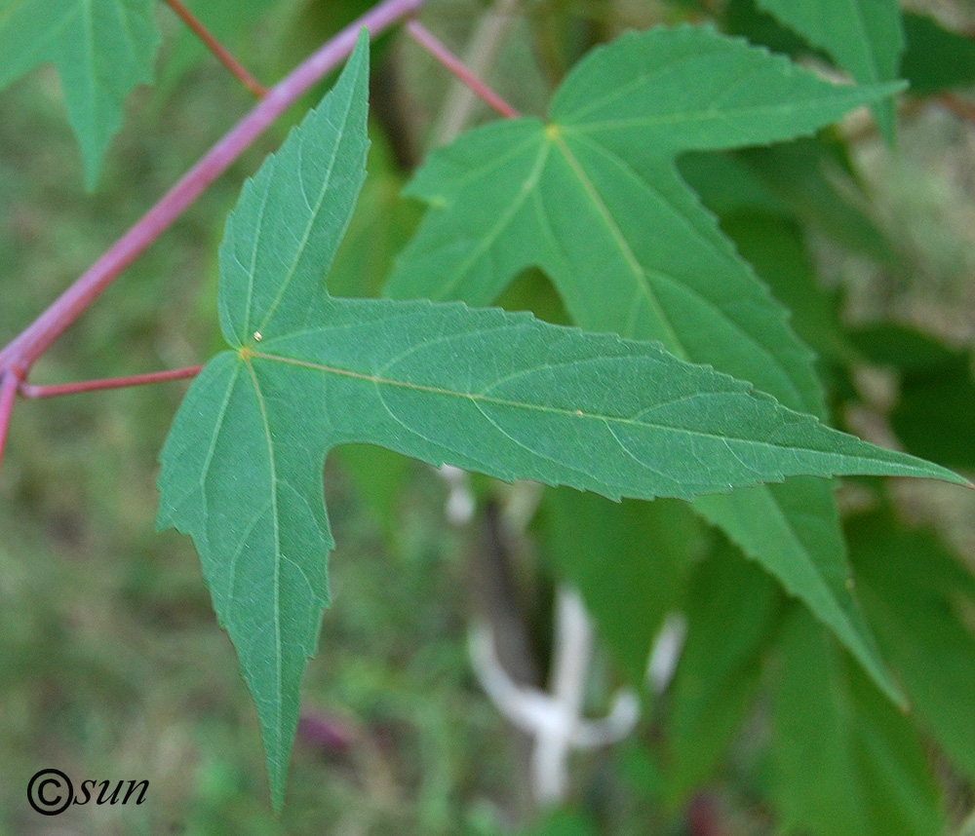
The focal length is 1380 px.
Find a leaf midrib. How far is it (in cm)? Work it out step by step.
Pixel: (527, 404)
Edge pixels: (245, 361), (810, 448)
Span in pixels = sqrt((810 - 245)^2 + (448 - 361)^2) = 572 px
Real span ≈ 9.0 cm
Depth = focal length * real span / span in pixels = 1380 * 9.0 / 572 = 21.7 cm
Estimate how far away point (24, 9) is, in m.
0.289
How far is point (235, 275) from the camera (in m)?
0.235
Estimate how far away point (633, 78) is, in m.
0.277
